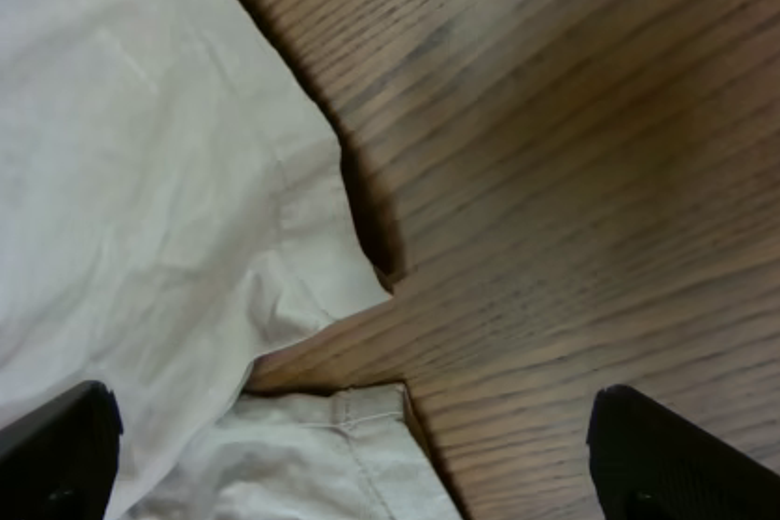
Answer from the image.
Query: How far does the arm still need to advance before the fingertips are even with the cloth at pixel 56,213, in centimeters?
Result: 18.0 centimeters.
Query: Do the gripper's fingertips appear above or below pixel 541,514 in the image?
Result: Above.
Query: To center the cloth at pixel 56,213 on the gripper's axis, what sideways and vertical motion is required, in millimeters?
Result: Left 139 millimeters, then down 53 millimeters.
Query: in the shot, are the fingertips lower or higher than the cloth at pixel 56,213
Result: Lower.
